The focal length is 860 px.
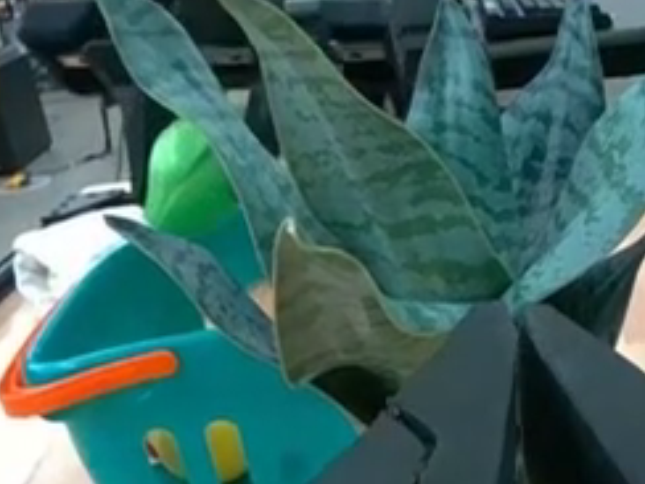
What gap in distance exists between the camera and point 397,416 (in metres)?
0.07

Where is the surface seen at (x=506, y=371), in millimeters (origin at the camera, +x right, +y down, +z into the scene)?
(18, 12, 82)

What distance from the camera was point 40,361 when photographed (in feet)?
1.32

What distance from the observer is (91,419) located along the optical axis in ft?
1.28

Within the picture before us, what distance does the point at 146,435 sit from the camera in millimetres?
393

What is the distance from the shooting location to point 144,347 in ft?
1.20

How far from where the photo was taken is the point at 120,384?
362 mm

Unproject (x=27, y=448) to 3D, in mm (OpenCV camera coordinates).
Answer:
(-170, 120, 536)

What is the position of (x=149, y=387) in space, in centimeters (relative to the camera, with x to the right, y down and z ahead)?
(-7.1, 6.1, 37.7)

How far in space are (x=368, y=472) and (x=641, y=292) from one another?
0.54 metres

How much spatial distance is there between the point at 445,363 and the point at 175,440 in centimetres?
32.3

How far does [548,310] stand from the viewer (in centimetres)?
10.0

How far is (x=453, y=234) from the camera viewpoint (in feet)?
0.54

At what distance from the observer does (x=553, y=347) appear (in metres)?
0.09
